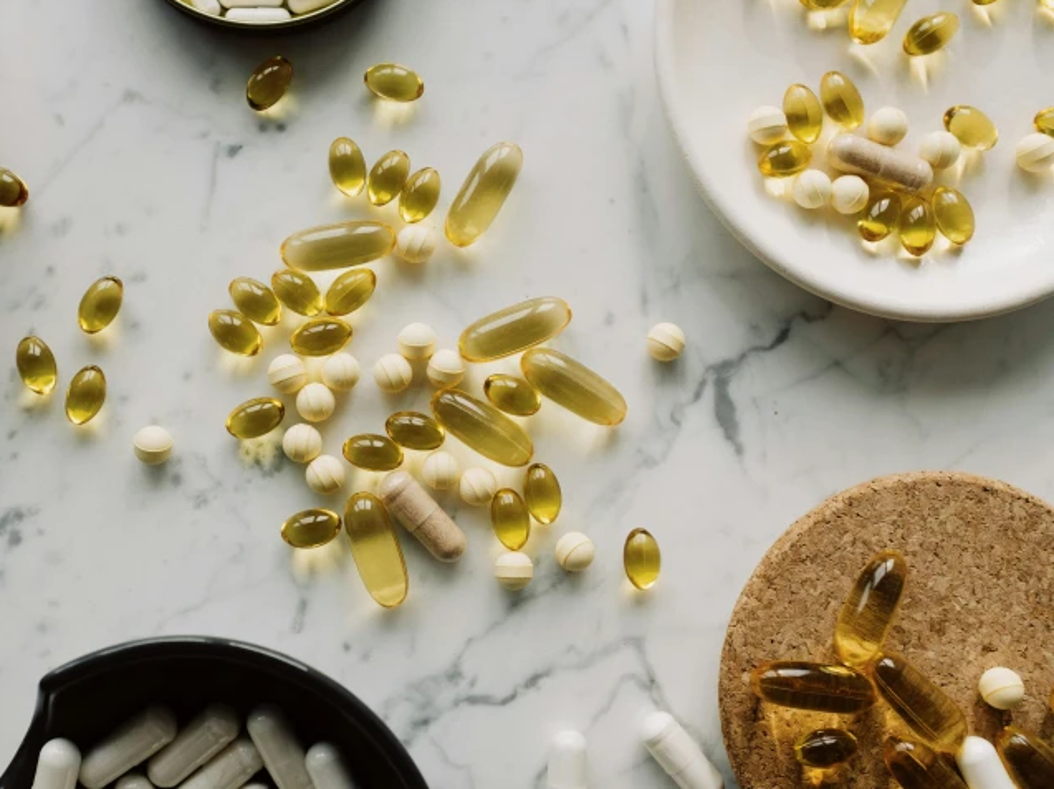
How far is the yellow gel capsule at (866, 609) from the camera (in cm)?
41.6
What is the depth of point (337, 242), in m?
0.431
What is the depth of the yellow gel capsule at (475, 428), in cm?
43.0
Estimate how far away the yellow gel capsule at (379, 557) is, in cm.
42.7
